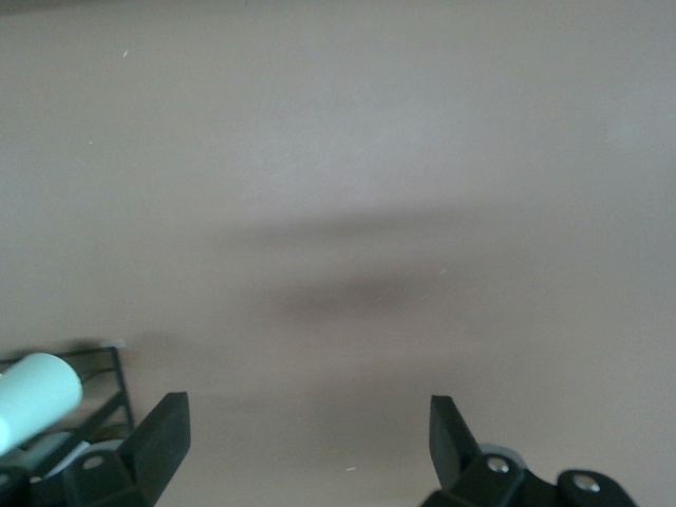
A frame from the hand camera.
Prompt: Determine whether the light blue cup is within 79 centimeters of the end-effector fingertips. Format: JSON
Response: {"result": true}

